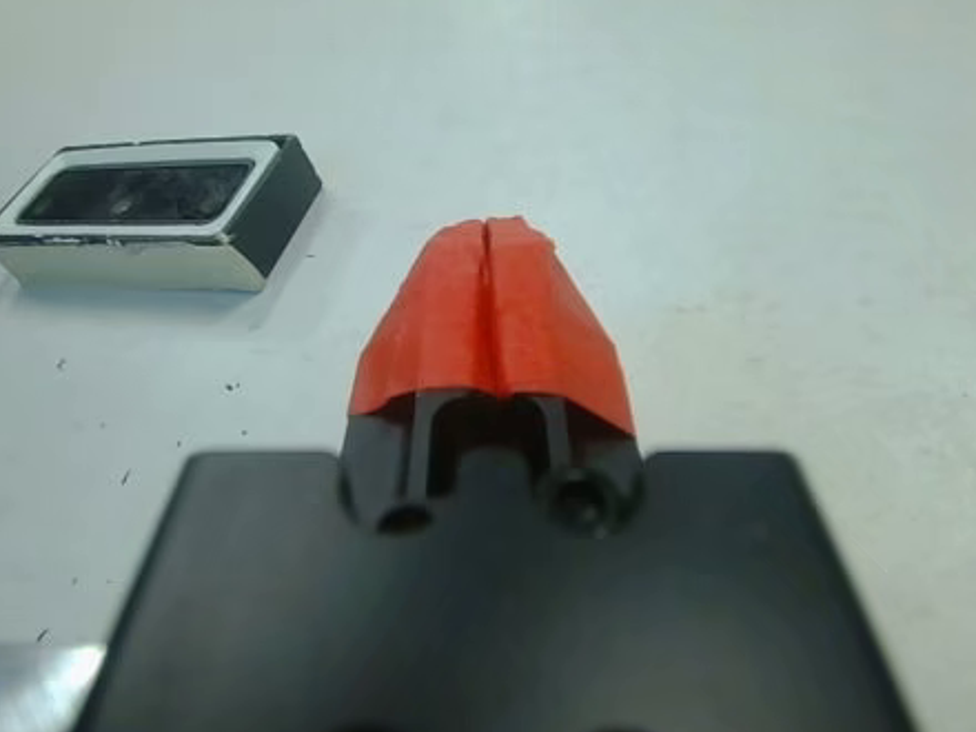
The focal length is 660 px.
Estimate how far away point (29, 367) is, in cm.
20.3
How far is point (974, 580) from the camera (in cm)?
10.7
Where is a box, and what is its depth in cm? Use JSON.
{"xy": [158, 211], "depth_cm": 20.1}
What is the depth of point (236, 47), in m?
0.322
